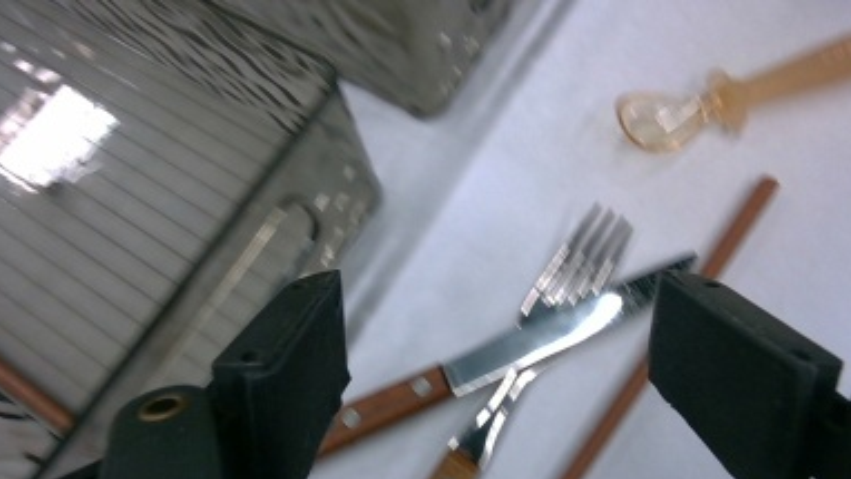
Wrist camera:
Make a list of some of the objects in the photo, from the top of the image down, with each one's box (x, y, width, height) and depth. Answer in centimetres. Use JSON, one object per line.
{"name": "fork with wooden handle", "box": [319, 207, 311, 250], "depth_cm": 19.8}
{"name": "knife with wooden handle", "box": [319, 254, 376, 203], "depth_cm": 18.6}

